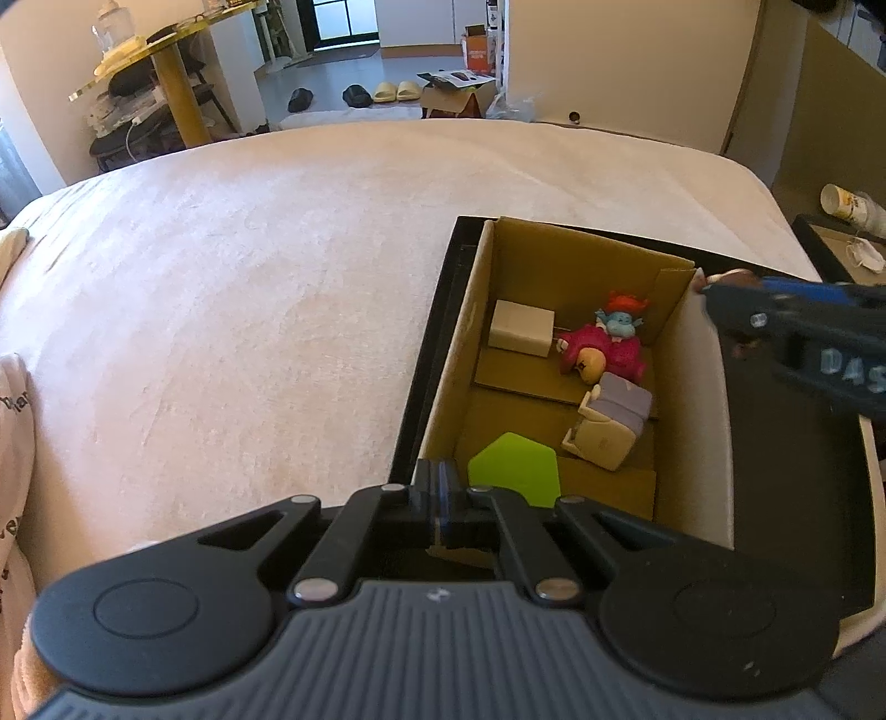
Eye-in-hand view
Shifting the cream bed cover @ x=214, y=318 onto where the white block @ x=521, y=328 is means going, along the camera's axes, 28.6 centimetres to the right, 2.1 centimetres down and 7.0 centimetres back.
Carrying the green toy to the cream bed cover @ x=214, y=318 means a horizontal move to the left in the frame.
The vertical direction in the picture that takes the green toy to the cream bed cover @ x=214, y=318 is up.
